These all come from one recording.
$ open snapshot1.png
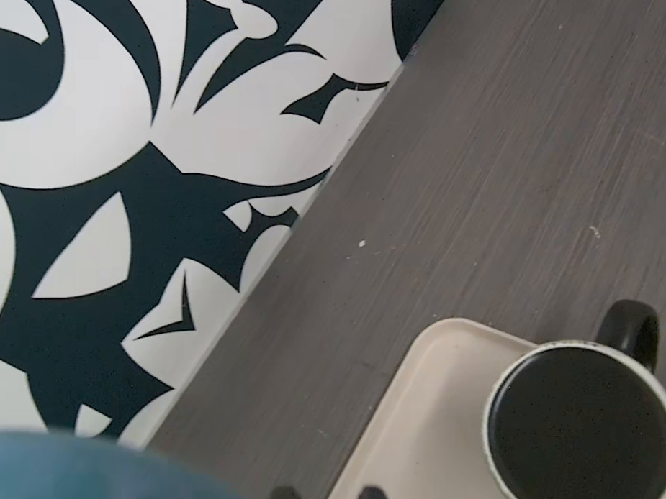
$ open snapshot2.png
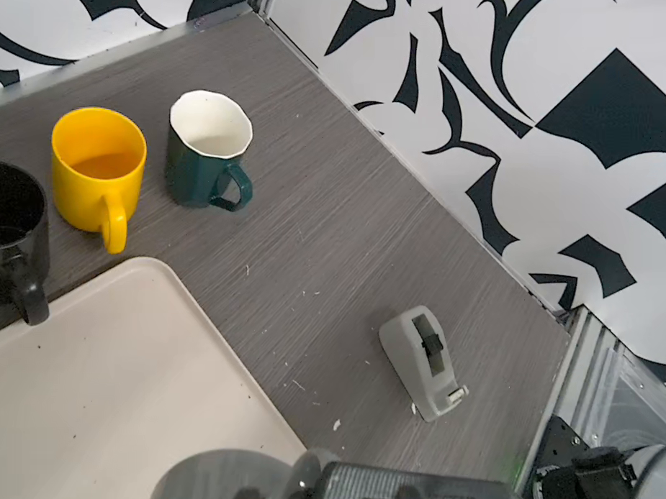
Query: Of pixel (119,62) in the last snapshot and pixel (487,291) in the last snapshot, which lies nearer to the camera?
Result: pixel (119,62) in the last snapshot
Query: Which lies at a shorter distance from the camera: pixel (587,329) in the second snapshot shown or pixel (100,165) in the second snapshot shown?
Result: pixel (100,165) in the second snapshot shown
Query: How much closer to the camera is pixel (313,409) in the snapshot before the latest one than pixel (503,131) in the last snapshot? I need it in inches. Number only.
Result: 12.1
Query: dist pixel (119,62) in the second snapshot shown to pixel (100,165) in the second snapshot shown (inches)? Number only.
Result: 7.7
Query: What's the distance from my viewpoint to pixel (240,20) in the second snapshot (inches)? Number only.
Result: 30.0
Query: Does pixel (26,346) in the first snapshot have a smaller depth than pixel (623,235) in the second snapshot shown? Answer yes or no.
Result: yes
